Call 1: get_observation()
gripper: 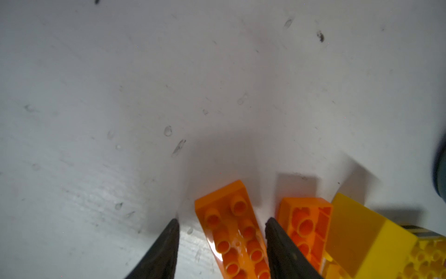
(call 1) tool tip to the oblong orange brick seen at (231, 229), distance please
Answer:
0.7 centimetres.
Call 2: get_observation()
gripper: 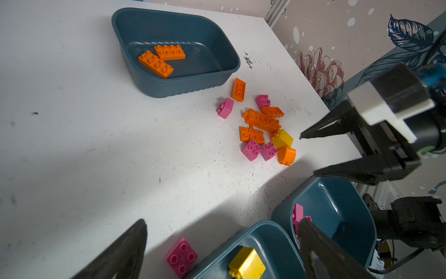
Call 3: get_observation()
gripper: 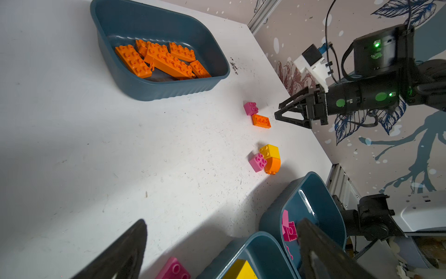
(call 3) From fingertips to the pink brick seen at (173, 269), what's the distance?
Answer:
roughly 15.7 centimetres
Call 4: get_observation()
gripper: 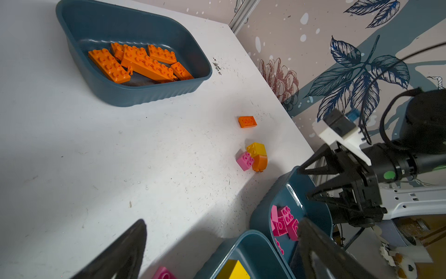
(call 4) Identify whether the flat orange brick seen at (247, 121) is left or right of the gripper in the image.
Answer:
For the flat orange brick seen at (247, 121), it's right.
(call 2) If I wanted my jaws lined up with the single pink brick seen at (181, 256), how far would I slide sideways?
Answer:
Roughly 5.4 centimetres left.
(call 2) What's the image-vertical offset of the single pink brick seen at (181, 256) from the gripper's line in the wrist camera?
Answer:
I'd say 14.1 centimetres down.
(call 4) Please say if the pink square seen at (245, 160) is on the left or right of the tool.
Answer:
Right, as far as I can tell.
